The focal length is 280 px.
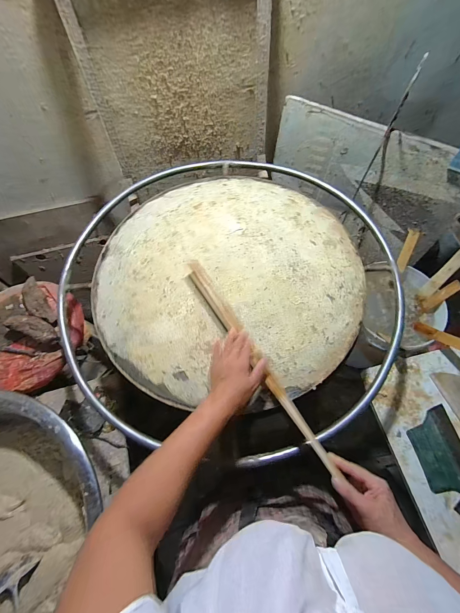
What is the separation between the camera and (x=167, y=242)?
2.363 ft

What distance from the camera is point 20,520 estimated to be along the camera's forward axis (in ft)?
2.002

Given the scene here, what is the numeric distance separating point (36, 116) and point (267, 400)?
92.3 cm

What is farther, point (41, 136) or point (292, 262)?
point (41, 136)

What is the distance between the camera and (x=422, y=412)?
2.304 feet

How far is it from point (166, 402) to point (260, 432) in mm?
849

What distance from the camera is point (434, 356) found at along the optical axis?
764mm

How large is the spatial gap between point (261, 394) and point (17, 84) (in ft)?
3.028

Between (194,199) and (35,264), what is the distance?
30.40 inches

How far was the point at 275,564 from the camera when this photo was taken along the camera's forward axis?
0.827ft

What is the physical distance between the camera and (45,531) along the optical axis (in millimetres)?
613

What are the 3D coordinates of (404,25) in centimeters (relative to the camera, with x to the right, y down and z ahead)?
(49.7, -80.3, 79.9)

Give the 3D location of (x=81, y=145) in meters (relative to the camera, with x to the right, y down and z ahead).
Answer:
(-0.448, -0.485, 0.841)

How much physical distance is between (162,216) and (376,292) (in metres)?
0.694

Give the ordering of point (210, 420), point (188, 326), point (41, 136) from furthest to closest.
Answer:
1. point (41, 136)
2. point (188, 326)
3. point (210, 420)

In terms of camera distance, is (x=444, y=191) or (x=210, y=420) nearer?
(x=210, y=420)

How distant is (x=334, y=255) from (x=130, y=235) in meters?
0.526

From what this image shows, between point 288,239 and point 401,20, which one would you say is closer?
point 288,239

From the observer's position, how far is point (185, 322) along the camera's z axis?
623 mm

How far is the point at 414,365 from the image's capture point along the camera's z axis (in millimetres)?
758

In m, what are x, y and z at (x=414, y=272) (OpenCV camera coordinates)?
(0.578, -0.107, 0.875)

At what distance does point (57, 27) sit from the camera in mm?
619

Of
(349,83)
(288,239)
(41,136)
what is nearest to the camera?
(288,239)
